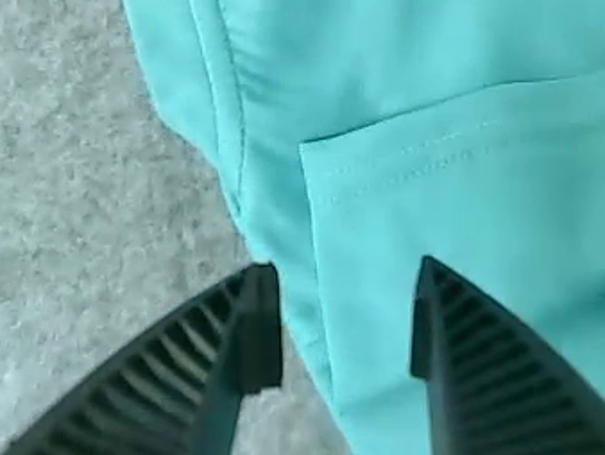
**Question:** depth check: the spot at pixel (391,373) vs the spot at pixel (591,427), which is farther
(1) the spot at pixel (591,427) (2) the spot at pixel (391,373)
**Answer:** (2) the spot at pixel (391,373)

**Question:** Estimate the camera's range to the spot at pixel (127,360).
(1) 107 mm (2) 68 mm
**Answer:** (1) 107 mm

**Question:** Tell me which of the spot at pixel (290,38) and the spot at pixel (509,330) is more distant from the lens.
(1) the spot at pixel (509,330) (2) the spot at pixel (290,38)
**Answer:** (2) the spot at pixel (290,38)

**Question:** Can you measure the spot at pixel (290,38) to the spot at pixel (127,360)?
(1) 139 mm (2) 255 mm
**Answer:** (1) 139 mm

**Question:** Would the spot at pixel (528,350) be more than 50 mm from the camera in this shot?
(1) Yes (2) No
**Answer:** (1) Yes

